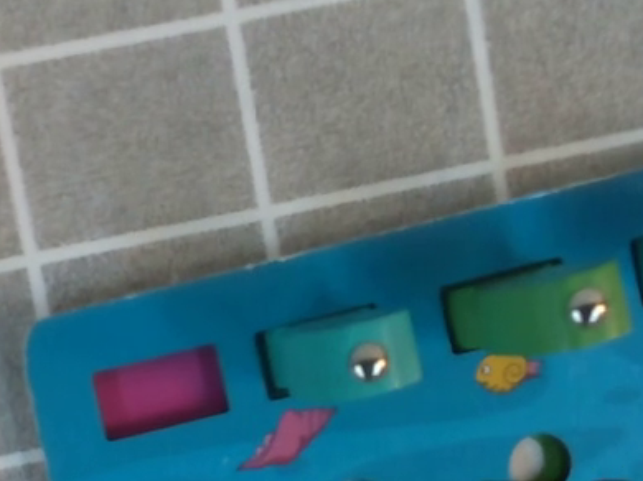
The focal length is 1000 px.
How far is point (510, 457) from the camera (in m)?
0.205
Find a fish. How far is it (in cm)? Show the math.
Pixel: (500, 373)
Edge pixels: (477, 372), (536, 376)
Apparent size = √((536 − 477)² + (376 − 372)²) = 59 px
Physical size ≈ 1.2 cm
Distance = focal length × physical size ÷ apparent size = 1000 × 1.2 ÷ 59 = 20.3 cm
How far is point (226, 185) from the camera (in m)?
0.205
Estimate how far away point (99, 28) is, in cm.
20.3
